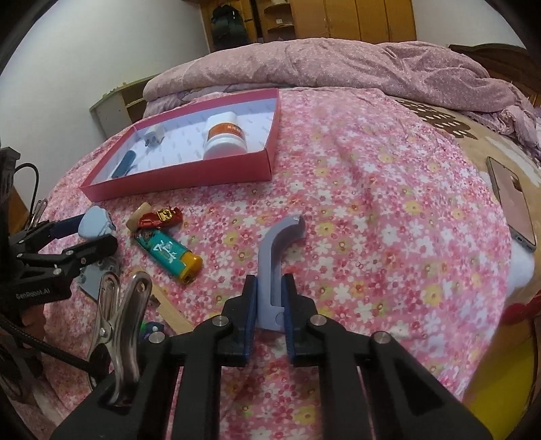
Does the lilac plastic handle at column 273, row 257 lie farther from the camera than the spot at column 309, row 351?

Yes.

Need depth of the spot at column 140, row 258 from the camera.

16 centimeters.

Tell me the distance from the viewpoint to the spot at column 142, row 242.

15 centimeters.

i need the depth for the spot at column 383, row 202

13 centimeters.

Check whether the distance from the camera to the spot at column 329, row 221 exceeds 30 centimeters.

No.

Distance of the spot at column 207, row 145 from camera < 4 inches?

No.

